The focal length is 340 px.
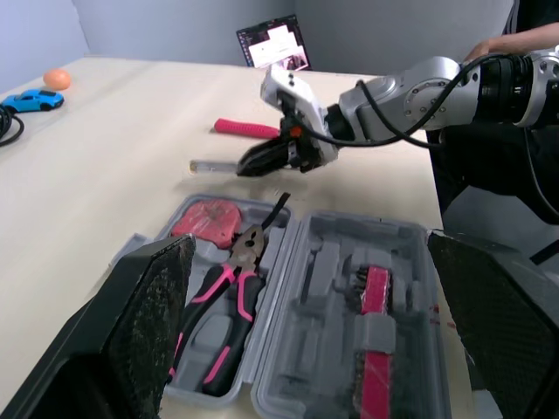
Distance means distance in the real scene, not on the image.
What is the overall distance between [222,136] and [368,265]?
0.30m

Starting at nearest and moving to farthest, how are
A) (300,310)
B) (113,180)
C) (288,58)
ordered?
(300,310) < (113,180) < (288,58)

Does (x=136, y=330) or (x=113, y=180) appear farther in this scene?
(x=113, y=180)

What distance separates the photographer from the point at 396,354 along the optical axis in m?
0.24

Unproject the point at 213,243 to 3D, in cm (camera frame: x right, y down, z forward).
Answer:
(-6.1, 2.8, 31.2)

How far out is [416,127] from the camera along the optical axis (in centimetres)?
31.2

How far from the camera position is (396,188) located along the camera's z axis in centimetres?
39.3

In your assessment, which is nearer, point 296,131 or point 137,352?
point 137,352

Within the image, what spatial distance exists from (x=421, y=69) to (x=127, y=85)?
563 mm

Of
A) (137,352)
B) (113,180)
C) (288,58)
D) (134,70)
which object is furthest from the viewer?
(288,58)

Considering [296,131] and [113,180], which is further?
[113,180]

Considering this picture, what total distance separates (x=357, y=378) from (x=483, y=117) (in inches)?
9.75

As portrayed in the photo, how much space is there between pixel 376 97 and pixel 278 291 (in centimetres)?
19.8

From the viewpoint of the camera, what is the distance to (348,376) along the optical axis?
0.756 feet

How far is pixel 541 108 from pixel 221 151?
34.5 cm

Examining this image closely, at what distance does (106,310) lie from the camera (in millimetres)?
60

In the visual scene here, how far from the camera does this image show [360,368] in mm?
225

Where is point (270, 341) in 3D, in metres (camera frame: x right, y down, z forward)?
(-0.007, 0.089, 0.235)

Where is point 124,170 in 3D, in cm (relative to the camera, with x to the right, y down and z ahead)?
(-19.5, -5.2, 42.5)

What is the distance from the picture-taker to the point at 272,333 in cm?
24.0

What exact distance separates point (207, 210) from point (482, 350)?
0.29 meters

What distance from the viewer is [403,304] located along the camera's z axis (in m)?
0.26

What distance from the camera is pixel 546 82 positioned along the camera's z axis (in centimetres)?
27.5
